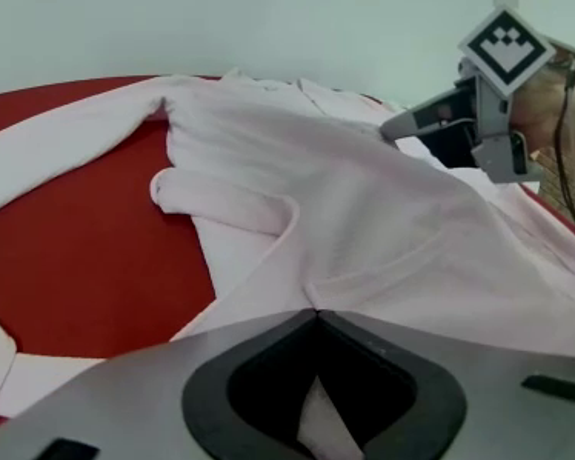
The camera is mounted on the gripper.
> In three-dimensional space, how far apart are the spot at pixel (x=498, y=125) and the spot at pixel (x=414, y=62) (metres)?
0.875 metres
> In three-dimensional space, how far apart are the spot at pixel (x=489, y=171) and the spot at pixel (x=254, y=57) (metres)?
0.564 metres
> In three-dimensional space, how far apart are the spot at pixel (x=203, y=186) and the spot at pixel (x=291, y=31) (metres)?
0.576 metres
